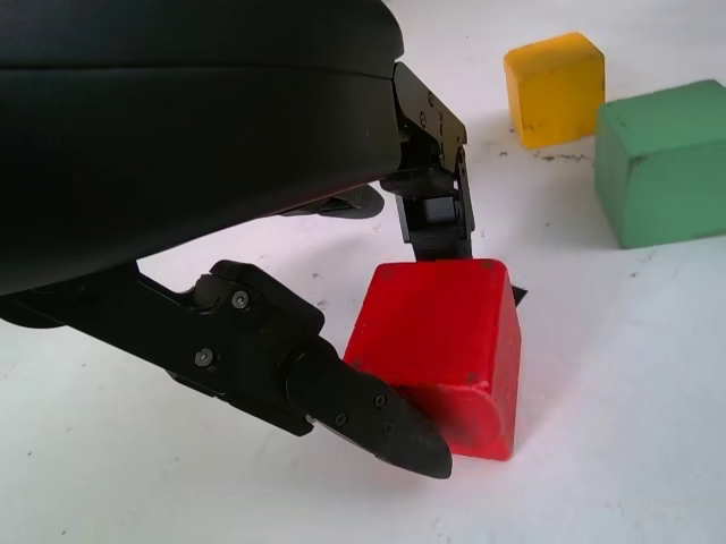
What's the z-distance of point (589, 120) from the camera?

Point (589, 120) appears at a camera distance of 22.3 centimetres.

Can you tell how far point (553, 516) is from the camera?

Point (553, 516) sits 12.5 centimetres from the camera.

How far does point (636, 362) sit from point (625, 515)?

Between point (625, 515) and point (636, 362), the distance is 4.9 centimetres.

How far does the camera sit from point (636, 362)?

The z-distance from the camera to point (636, 362) is 14.8 centimetres.

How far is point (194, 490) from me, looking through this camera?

Measured from the camera, point (194, 490) is 15.5 centimetres away.

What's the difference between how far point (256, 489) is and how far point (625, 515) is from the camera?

The front-to-back separation from point (625, 515) back to point (256, 489) is 2.9 centimetres.

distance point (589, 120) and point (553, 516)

Point (589, 120) and point (553, 516) sit about 18.5 centimetres from each other.

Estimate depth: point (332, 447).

Point (332, 447) sits 15.2 centimetres from the camera.

